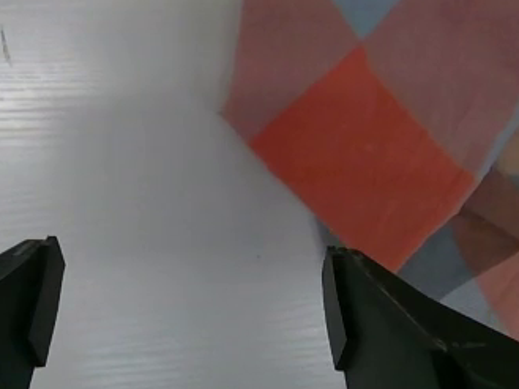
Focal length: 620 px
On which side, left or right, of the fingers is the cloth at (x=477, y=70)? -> I'm going with right.
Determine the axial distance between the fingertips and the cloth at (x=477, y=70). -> Roughly 17.0cm ahead of the tips.
